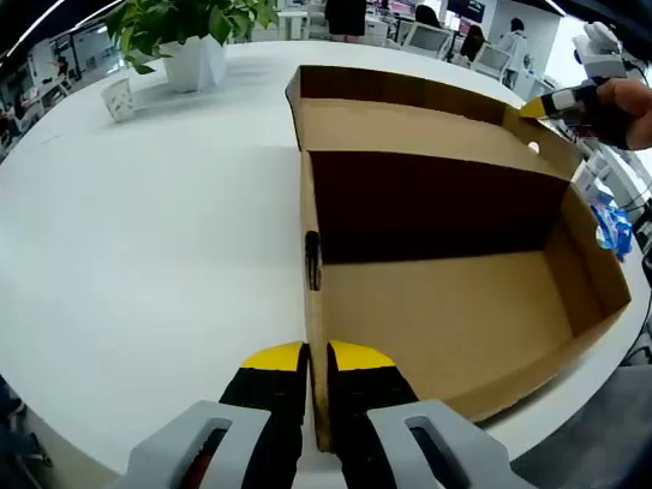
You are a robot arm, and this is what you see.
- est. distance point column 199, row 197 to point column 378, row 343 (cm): 21.8
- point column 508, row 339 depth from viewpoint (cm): 15.8
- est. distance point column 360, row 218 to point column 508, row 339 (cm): 16.2
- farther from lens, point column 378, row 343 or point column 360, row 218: point column 360, row 218
